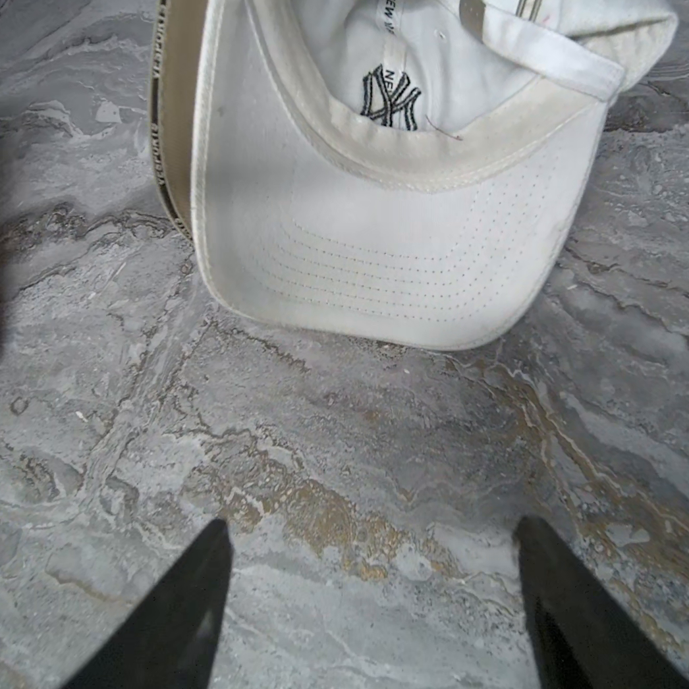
### gripper pushed 0.09 meters where it points... still short of the white cap at x=421, y=49? Yes or no?
yes

### For the fingers to point straight at the white cap at x=421, y=49, how much horizontal and vertical travel is needed? Reply in plain English.
0.021 meters right and 0.091 meters up.

